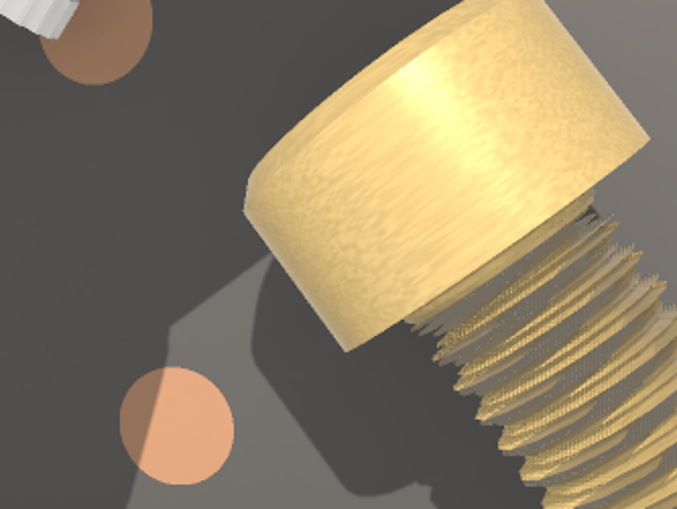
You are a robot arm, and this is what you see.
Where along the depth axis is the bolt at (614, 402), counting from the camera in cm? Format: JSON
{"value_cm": 9.4}
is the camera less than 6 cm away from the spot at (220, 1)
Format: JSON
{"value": false}
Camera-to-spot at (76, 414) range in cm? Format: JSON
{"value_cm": 12.7}
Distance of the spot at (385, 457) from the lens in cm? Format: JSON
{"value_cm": 12.1}
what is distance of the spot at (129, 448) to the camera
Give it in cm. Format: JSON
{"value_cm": 12.6}
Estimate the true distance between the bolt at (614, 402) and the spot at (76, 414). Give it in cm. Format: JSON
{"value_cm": 6.2}
